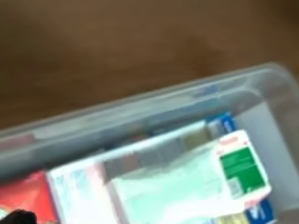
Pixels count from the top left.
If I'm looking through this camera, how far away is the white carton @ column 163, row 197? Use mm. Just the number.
291
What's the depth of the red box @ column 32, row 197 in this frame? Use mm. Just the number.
275
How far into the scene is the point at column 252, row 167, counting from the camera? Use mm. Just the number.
330
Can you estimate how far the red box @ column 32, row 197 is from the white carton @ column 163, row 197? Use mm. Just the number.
87
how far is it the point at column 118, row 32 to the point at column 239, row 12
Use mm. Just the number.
157
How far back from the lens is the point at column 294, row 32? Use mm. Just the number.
491
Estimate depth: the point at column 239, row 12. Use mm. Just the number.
465
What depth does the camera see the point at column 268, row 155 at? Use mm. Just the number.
341
